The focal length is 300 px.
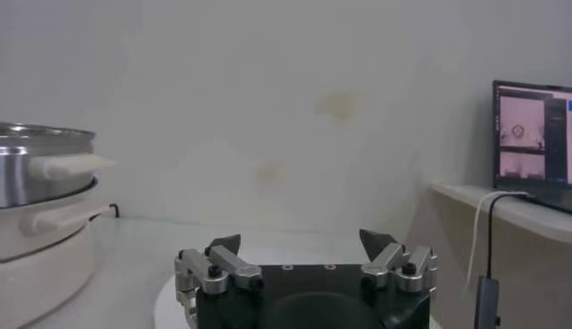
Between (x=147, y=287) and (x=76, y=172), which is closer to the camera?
(x=76, y=172)

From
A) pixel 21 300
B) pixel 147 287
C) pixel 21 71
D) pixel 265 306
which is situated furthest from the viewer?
pixel 21 71

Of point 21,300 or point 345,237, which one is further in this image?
point 345,237

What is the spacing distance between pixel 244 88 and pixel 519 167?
68.1 centimetres

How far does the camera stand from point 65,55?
2.259 feet

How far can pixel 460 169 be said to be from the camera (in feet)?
2.467

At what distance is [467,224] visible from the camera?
2.519 feet

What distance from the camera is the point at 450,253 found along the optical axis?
0.775 metres

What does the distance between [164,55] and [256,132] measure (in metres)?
0.285

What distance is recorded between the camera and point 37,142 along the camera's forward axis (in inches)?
12.73

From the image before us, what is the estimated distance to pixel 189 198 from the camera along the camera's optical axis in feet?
2.355

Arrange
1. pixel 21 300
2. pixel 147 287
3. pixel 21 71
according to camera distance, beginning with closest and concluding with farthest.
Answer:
1. pixel 21 300
2. pixel 147 287
3. pixel 21 71

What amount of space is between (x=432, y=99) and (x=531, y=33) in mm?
299

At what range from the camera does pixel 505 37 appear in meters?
0.722

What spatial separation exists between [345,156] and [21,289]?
0.618 m

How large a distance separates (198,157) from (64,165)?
391 mm

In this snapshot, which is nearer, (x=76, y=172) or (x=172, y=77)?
(x=76, y=172)

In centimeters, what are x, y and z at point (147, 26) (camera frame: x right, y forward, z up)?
(-33.2, 68.6, 33.7)

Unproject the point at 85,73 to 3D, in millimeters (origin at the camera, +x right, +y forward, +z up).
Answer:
(-482, 693, 229)

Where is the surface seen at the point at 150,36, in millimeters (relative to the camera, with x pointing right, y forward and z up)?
(-325, 690, 316)

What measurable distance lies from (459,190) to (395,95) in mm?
266

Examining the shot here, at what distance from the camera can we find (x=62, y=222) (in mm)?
321

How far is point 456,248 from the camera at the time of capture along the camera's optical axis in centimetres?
77.2
